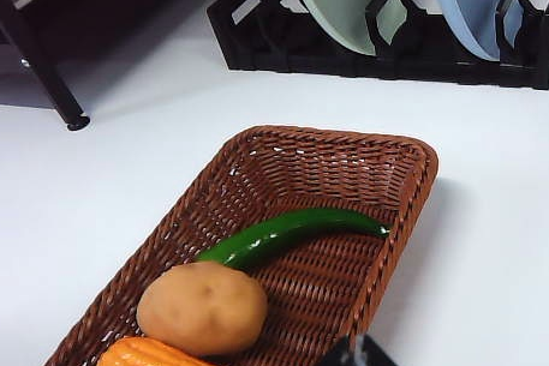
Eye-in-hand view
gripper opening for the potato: 8.0 centimetres
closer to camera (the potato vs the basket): the potato
